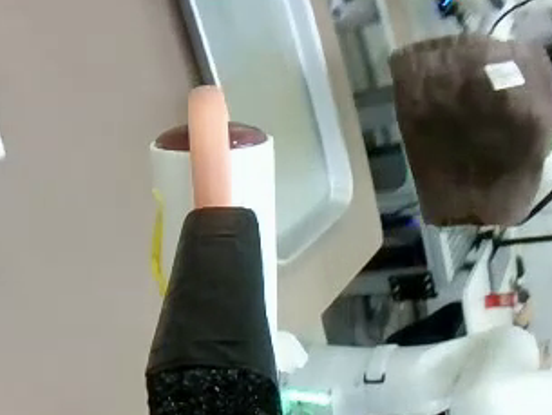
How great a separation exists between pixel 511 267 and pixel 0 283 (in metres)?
2.60

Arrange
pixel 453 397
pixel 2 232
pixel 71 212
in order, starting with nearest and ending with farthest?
pixel 2 232 → pixel 71 212 → pixel 453 397

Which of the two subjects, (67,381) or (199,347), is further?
(67,381)

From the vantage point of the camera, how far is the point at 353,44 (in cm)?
301.8

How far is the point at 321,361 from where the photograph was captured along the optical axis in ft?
3.33

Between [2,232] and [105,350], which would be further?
[105,350]

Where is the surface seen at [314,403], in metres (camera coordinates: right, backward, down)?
(0.064, -0.995, 0.302)

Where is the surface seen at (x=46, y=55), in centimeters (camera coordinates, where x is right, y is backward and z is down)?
(-18.5, -50.9, -12.9)

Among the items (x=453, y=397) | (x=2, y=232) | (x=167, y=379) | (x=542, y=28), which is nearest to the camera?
(x=167, y=379)

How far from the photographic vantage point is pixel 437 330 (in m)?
2.50

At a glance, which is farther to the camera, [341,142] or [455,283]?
[455,283]

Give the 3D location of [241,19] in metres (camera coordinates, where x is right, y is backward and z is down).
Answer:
(-0.037, -0.789, -0.232)

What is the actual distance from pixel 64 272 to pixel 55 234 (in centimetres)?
3.1

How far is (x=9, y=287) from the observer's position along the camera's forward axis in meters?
0.45

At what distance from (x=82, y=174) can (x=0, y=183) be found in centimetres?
8.5

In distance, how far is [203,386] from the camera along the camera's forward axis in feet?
0.30

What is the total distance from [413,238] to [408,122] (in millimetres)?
1826

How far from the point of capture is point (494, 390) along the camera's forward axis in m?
0.82

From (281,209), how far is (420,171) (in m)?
0.28

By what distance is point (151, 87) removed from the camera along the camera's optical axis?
621 millimetres

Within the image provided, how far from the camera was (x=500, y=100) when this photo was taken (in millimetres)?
530

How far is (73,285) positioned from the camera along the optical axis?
502 mm

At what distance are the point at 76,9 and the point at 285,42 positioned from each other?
0.39 meters
